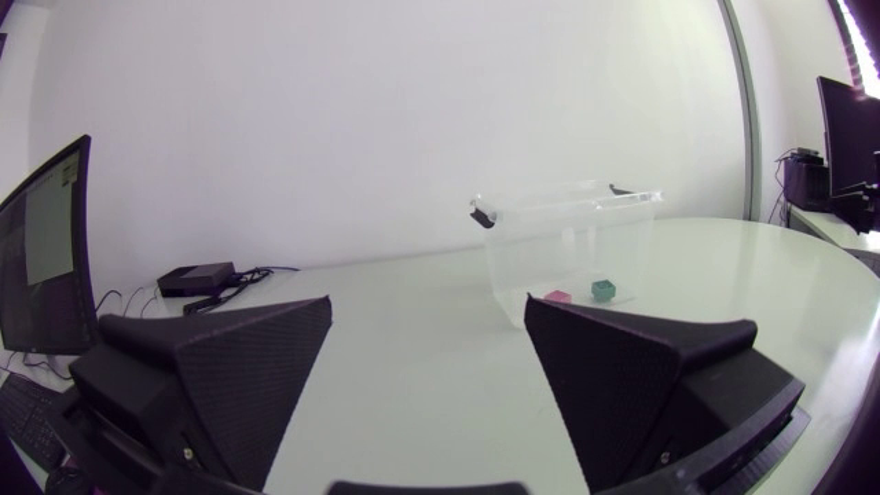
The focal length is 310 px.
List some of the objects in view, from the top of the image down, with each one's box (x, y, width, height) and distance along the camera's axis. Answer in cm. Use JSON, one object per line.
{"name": "clear plastic bin", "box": [472, 182, 189, 145], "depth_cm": 38.5}
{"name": "black cable", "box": [184, 267, 90, 48], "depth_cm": 73.1}
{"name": "green cube", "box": [591, 279, 25, 23], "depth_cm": 43.0}

